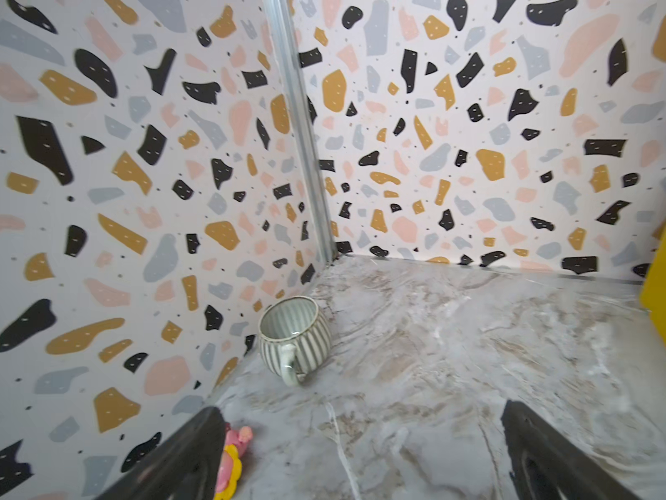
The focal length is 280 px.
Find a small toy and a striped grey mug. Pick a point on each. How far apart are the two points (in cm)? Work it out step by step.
Small toy: at (238, 438), depth ~ 29.9 cm
Striped grey mug: at (305, 351), depth ~ 36.0 cm
Offset across the image ~ 9.0 cm
Depth offset = 36.0 - 29.9 = 6.1 cm
Distance = sqrt(offset across the image**2 + depth offset**2) = sqrt(9.0**2 + 6.1**2) = 10.9 cm
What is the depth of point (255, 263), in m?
0.523
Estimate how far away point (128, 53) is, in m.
0.329
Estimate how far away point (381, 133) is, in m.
0.549
